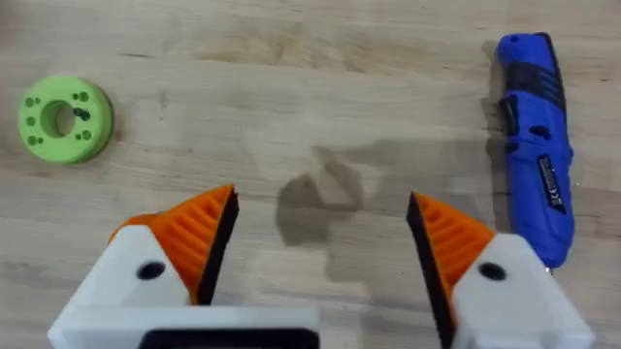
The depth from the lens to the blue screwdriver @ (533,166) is 30.1 centimeters.
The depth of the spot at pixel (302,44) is 35.5 centimeters.
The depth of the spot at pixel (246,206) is 35.8 centimeters.
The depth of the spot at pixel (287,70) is 35.6 centimeters.
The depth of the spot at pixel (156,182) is 36.5 centimeters.
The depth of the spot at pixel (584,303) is 33.4 centimeters.
